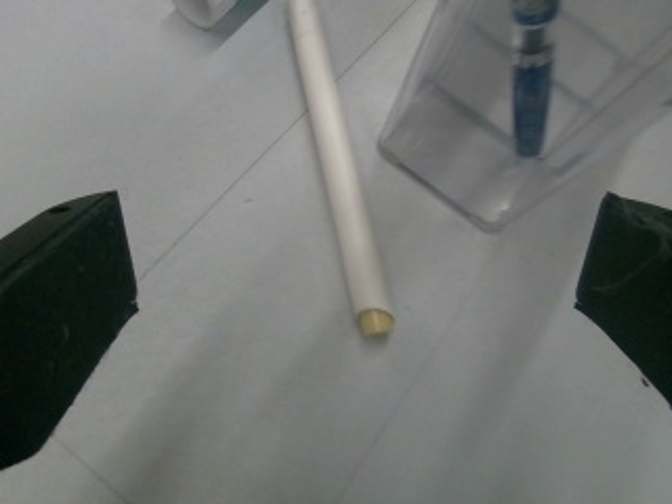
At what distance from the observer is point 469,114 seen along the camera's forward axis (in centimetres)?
18.9

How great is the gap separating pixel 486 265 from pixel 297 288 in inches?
2.76

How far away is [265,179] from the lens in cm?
16.6

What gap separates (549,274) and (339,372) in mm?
88

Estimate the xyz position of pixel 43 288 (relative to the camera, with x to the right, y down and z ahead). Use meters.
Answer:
(-0.042, 0.005, 0.063)

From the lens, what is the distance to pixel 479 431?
148mm

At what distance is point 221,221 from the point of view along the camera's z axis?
0.519 ft

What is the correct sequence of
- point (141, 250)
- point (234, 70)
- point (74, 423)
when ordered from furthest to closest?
point (234, 70) > point (141, 250) > point (74, 423)

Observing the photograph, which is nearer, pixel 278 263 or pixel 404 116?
pixel 278 263

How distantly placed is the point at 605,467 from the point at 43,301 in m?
0.17

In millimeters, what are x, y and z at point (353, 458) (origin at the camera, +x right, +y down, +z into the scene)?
(5, 63, 139)

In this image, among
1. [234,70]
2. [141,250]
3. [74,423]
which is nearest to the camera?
[74,423]

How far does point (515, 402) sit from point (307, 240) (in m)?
0.09

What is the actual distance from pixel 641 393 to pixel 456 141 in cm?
11.4

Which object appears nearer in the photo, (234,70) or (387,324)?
(387,324)

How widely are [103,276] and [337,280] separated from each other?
0.296 ft

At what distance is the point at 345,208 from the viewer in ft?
0.52

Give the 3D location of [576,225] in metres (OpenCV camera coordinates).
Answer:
(0.094, -0.010, 0.181)

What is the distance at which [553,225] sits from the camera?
0.18 meters

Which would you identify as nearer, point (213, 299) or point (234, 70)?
point (213, 299)

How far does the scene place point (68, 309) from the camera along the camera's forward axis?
2.69 inches

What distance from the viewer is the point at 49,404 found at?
6.4 centimetres

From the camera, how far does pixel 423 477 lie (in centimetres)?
14.1
